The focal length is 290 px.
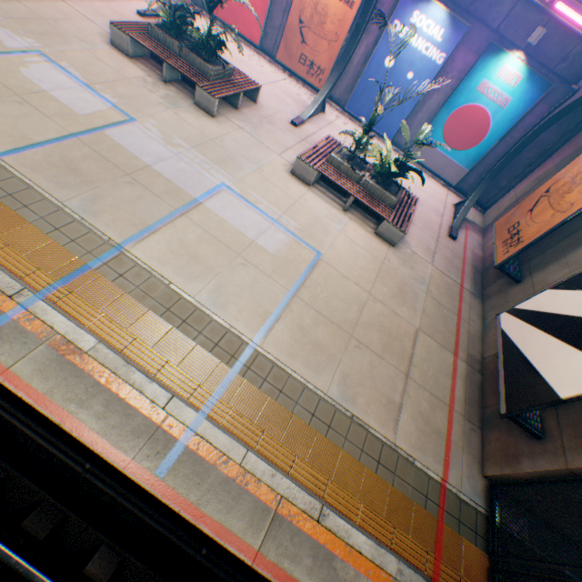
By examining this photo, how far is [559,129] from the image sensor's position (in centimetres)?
1083

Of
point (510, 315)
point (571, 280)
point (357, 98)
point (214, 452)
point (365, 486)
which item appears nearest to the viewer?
point (214, 452)

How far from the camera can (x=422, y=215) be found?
11.0m

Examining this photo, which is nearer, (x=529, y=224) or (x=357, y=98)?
(x=529, y=224)

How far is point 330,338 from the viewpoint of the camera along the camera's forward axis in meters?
6.07

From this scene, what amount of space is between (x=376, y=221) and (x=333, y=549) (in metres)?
8.25

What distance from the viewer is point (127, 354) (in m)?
4.41

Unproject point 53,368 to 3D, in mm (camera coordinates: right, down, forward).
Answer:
(-3248, 1062, 3975)

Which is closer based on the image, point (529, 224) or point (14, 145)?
point (14, 145)

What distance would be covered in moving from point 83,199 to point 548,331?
9.03 m

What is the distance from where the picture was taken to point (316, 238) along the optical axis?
304 inches

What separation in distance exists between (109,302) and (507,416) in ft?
22.8

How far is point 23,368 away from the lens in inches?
151

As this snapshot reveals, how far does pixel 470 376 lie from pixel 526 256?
4.40 meters

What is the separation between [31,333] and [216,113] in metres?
8.25

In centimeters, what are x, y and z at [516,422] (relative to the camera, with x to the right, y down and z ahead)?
(399, 233, 516)

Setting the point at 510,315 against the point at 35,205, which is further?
the point at 510,315

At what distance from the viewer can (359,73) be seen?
12469mm

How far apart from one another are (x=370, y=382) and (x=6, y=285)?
20.7 ft

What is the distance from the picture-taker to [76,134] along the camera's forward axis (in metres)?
6.46

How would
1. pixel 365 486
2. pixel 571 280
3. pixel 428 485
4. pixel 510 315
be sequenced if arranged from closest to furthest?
pixel 365 486
pixel 428 485
pixel 571 280
pixel 510 315

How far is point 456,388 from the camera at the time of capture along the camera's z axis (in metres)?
6.69

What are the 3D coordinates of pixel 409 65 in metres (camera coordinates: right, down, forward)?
(4.68, -8.91, 11.48)
